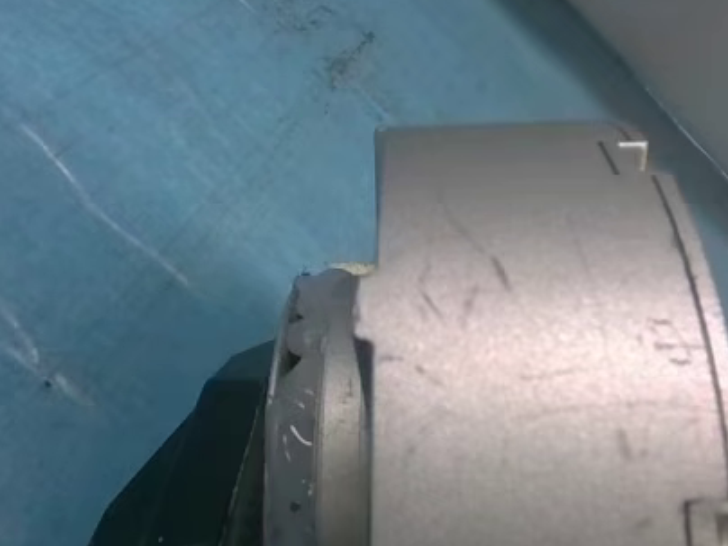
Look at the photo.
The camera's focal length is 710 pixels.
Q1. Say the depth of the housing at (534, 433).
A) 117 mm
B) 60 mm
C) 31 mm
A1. B

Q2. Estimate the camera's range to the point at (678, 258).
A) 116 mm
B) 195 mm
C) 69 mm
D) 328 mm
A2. C

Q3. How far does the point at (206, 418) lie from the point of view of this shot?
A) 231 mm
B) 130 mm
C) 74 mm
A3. C

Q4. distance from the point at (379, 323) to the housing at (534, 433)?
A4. 17 mm

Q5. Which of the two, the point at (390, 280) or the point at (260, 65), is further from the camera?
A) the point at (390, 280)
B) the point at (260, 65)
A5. B

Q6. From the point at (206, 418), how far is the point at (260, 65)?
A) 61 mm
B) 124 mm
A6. B

